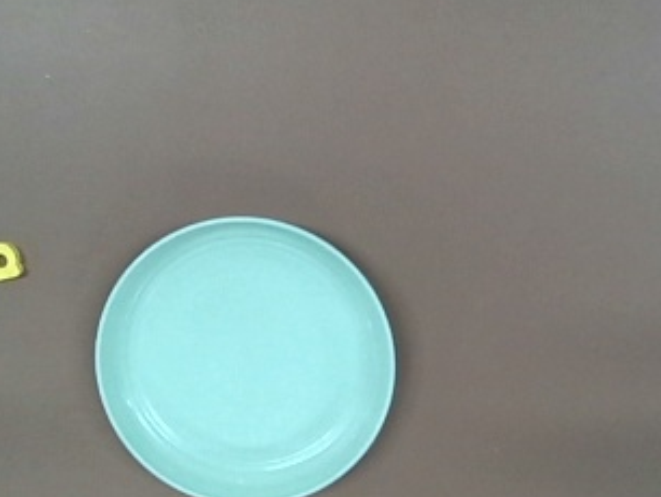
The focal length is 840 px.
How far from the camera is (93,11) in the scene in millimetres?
546

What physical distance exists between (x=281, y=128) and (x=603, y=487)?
0.332 m

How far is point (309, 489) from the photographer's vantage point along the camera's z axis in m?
0.562

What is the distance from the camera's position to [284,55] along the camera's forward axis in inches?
21.45

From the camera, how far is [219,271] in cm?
55.9

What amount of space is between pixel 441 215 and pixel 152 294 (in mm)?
200

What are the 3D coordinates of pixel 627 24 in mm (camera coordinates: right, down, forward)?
(188, -142, 532)

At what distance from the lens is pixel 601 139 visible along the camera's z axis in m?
0.543

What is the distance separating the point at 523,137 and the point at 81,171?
0.293 m

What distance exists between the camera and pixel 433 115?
54.6 centimetres

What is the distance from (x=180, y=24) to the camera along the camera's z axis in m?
0.545

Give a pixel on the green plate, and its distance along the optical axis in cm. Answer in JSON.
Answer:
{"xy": [243, 361], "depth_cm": 57.0}

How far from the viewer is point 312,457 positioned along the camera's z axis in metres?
0.571

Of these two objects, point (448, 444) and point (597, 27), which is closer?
point (597, 27)

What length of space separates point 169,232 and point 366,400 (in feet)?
0.571

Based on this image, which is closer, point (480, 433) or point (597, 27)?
point (597, 27)

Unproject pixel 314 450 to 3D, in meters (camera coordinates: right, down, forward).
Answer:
(-0.011, 0.139, 0.572)
